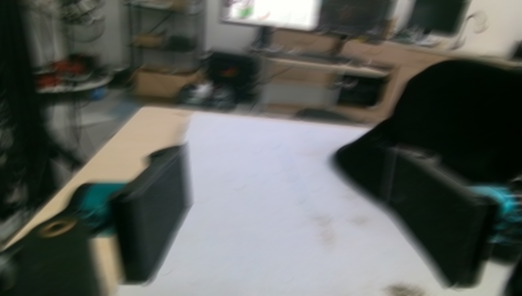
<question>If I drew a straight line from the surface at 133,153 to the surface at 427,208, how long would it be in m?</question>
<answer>0.328</answer>
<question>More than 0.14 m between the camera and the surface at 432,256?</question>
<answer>no</answer>
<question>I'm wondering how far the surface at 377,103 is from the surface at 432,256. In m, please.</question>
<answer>3.219</answer>
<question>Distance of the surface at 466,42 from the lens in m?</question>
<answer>3.127</answer>
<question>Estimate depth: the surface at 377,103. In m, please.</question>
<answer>2.993</answer>
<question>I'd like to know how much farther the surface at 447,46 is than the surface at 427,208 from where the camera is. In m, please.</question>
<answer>3.041</answer>
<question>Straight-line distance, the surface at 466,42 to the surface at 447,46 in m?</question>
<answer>0.227</answer>
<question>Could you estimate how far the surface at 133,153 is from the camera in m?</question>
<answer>0.332</answer>
